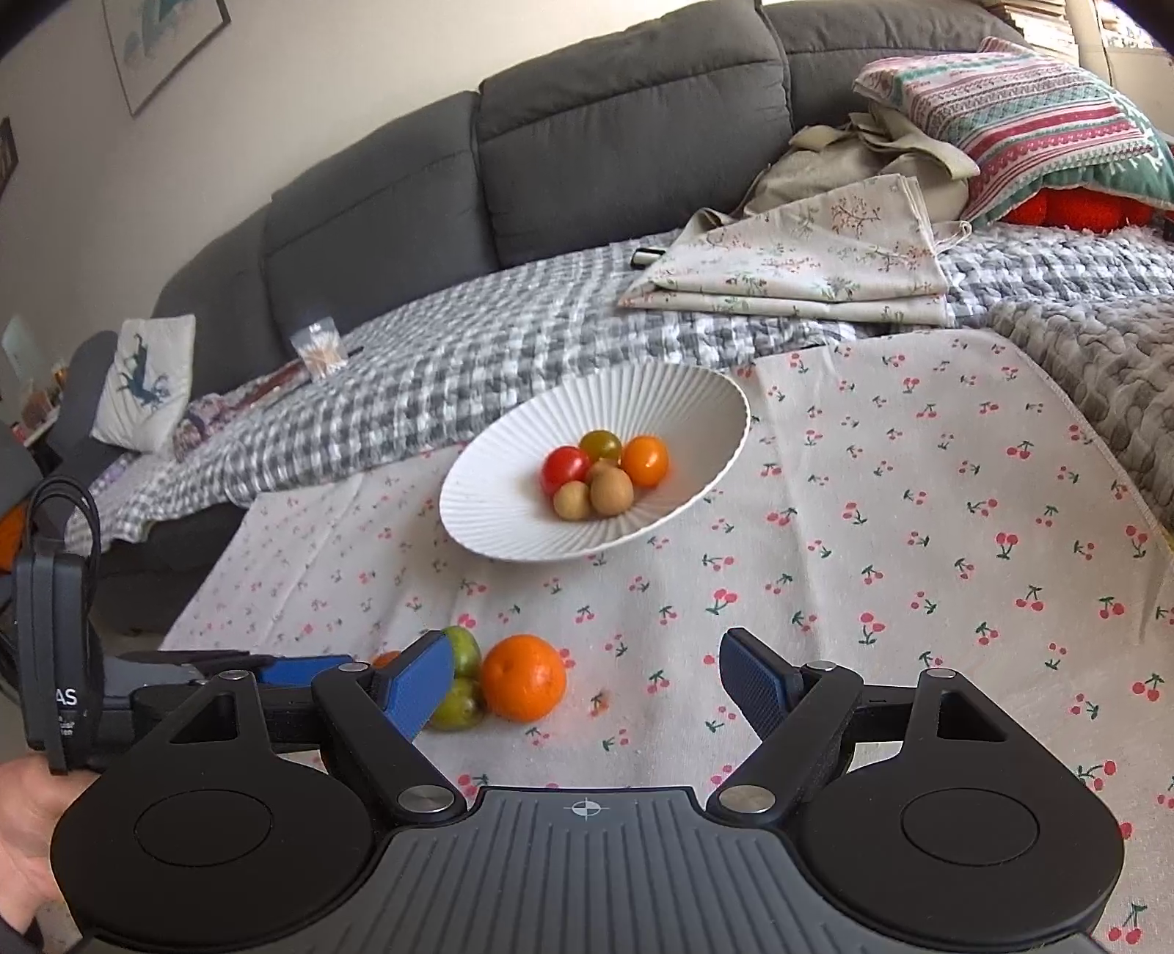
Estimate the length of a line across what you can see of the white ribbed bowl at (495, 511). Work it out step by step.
Actual size ~ 21.1 cm
Edge pixels: (450, 534), (740, 389)
Size in pixels = sqrt((740 - 450)**2 + (534 - 389)**2) = 324 px
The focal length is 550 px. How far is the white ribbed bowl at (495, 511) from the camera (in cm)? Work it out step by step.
Distance from the camera = focal length * actual size / size in pixels = 550 * 21.1 / 324 = 35.8 cm
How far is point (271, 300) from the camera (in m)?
1.08
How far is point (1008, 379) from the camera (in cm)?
27.9
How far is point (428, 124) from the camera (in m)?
0.89
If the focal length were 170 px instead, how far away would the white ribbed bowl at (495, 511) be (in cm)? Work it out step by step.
Distance from the camera = focal length * actual size / size in pixels = 170 * 21.1 / 324 = 11.1 cm
